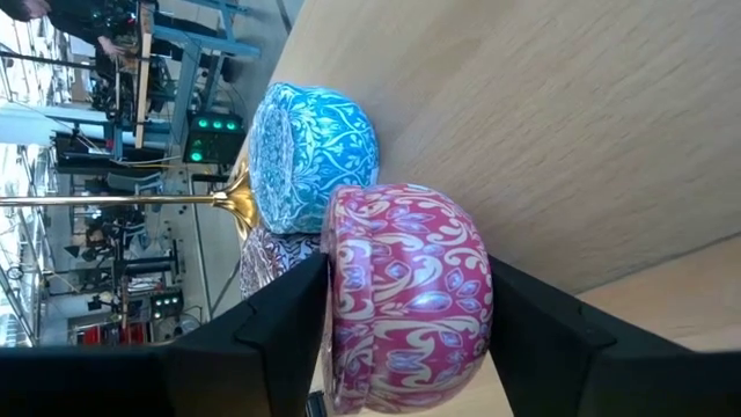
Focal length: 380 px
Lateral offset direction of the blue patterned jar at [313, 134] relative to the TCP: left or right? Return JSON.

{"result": "left"}

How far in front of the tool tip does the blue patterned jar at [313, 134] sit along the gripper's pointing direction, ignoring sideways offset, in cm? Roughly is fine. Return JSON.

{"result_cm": 4}

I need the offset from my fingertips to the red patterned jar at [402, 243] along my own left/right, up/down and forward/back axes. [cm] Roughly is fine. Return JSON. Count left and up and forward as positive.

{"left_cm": 0, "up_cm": 2, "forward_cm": -2}

